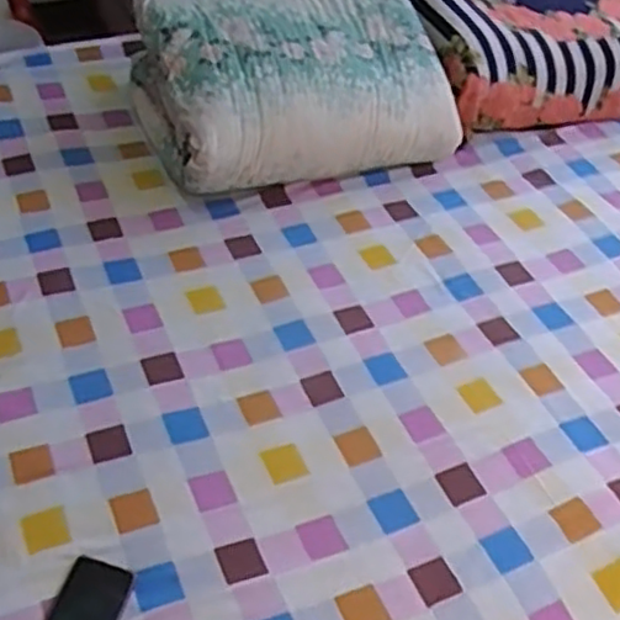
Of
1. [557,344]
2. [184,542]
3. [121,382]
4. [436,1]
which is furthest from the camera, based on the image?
[436,1]

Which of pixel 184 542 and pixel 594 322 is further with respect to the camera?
pixel 594 322

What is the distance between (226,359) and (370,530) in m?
0.317

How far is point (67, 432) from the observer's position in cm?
102.8

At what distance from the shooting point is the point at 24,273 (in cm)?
117.7

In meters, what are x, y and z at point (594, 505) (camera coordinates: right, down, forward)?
(0.373, 0.257, 1.057)

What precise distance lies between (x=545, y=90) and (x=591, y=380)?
0.625 metres

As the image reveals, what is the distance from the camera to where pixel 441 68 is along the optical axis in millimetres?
1443

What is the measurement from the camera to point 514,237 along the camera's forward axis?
1388 millimetres

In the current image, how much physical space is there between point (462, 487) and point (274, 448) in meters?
0.257

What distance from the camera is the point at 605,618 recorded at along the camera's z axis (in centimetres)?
96.1

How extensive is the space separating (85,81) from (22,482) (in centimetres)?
78.9

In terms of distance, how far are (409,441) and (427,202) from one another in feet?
1.666

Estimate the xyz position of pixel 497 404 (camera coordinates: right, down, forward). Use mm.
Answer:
(268, 135, 1143)

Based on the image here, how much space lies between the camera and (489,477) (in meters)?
1.076

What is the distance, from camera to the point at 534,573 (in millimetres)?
994

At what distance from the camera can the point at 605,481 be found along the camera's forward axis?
3.554 ft

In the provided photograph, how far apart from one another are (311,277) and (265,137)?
0.244m

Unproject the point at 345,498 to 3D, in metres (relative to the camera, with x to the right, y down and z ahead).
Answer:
(0.046, 0.245, 1.035)

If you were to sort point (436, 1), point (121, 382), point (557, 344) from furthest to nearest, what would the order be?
point (436, 1) → point (557, 344) → point (121, 382)

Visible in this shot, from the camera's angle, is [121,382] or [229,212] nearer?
[121,382]

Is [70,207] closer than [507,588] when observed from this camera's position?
No

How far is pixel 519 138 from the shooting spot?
5.140 ft
